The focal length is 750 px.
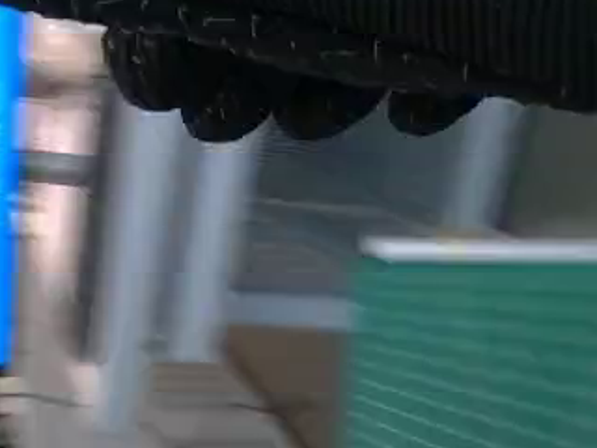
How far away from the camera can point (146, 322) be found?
0.600 m

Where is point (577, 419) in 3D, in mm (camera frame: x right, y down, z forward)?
(97, 68, 273)

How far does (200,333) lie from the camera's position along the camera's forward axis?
0.614 metres

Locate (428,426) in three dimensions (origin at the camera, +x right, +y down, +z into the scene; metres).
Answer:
(0.059, 0.093, 0.353)

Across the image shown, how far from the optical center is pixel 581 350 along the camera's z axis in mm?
273

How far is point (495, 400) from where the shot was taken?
310 mm

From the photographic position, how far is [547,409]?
0.287 m

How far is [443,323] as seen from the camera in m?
0.350

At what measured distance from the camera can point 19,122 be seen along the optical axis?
2.024 ft

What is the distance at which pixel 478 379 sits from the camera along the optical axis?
0.322 meters

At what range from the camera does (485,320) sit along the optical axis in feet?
1.057
